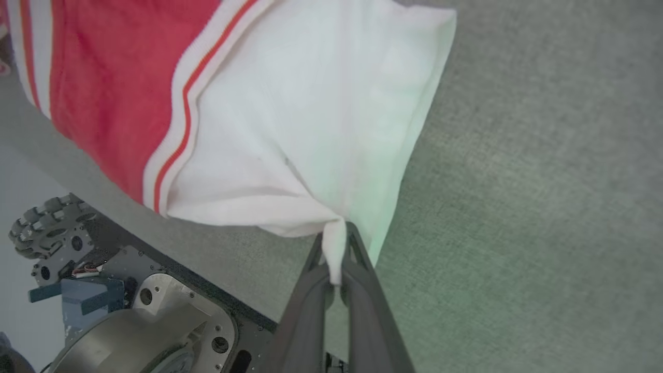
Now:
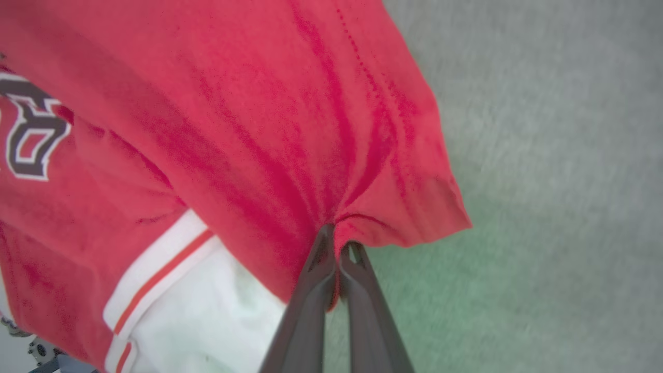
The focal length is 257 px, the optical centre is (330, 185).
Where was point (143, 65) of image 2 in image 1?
out of view
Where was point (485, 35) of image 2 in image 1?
out of view
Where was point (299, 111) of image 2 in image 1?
out of view
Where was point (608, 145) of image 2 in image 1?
out of view
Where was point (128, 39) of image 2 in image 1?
out of view
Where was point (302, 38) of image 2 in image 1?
out of view
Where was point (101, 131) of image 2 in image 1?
out of view
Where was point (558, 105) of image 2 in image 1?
out of view
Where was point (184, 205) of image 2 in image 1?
out of view
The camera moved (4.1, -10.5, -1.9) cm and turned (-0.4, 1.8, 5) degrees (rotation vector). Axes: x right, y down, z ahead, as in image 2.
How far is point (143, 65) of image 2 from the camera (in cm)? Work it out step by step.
Same point in image 1: out of view, so can't triangulate
Depth ≈ 10.0 cm
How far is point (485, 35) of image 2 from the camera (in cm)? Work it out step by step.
Same point in image 1: out of view, so can't triangulate
Depth ≈ 10.0 cm
